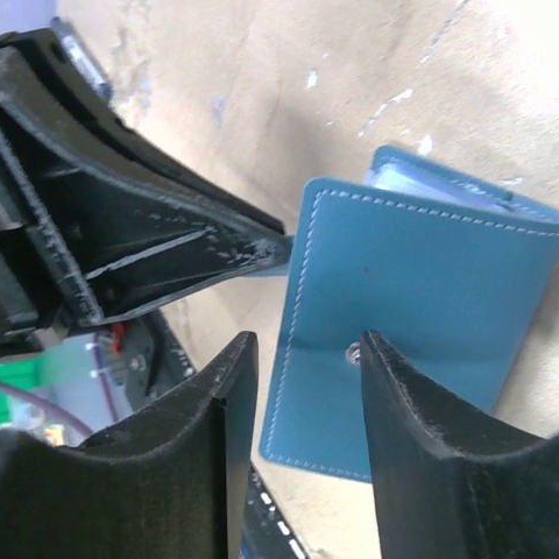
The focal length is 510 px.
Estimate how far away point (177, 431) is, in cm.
7.5
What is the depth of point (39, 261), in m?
0.183
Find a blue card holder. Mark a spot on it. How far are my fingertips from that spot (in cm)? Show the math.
Where the fingertips would meet: at (307, 339), depth ≈ 15.0 cm
Blue card holder: at (429, 249), depth ≈ 13.6 cm
Ahead = object depth − fingertip depth = 13.6 − 15.0 = -1.4 cm
Right of the fingertips ≈ 3.3 cm
Down from the fingertips ≈ -2.5 cm
Straight-line distance = √(ahead² + right² + down²) = √((-1.4)² + 3.3² + (-2.5)²) = 4.4 cm
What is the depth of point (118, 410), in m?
0.497
